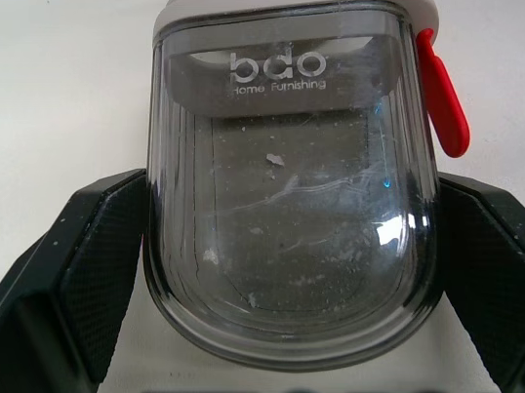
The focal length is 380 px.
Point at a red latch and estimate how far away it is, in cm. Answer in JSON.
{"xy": [443, 103], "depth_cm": 9.4}
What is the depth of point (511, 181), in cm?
10.3
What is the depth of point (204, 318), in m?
0.079
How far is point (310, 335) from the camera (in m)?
0.076
